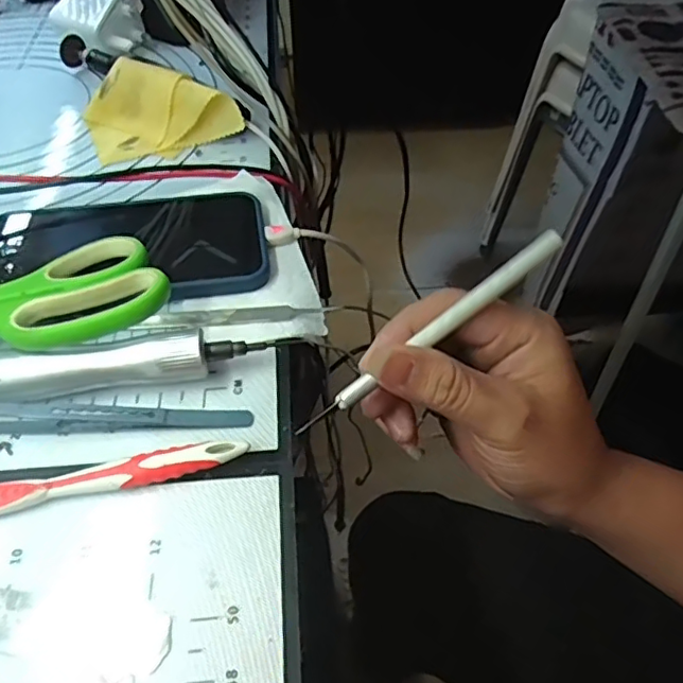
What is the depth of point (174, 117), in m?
0.378
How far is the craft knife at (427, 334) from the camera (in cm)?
25.2
